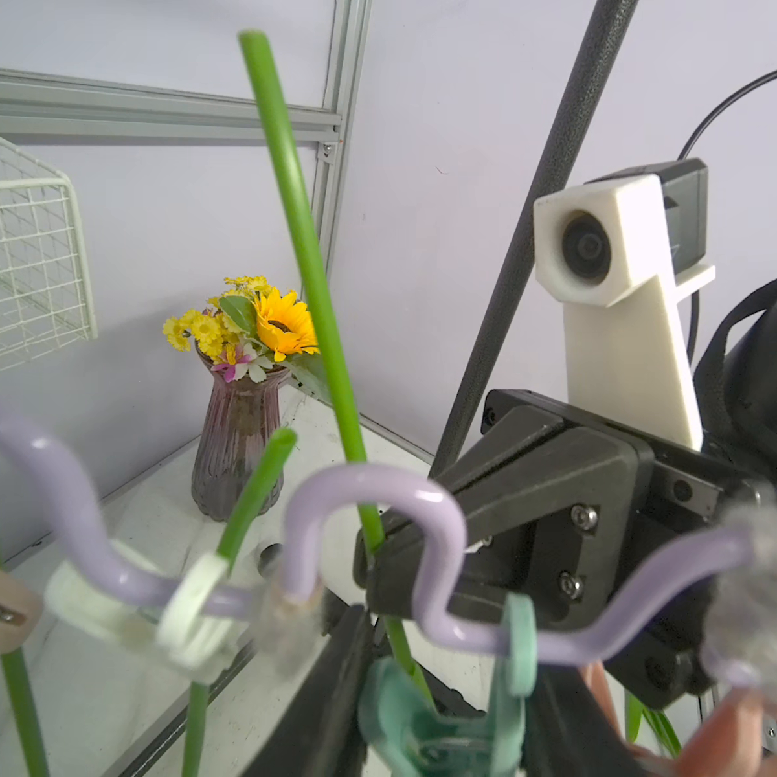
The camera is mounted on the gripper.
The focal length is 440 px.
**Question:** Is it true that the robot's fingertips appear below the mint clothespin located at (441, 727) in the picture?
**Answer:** No

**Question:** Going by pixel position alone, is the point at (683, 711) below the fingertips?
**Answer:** Yes

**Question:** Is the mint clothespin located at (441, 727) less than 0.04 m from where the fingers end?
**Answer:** Yes

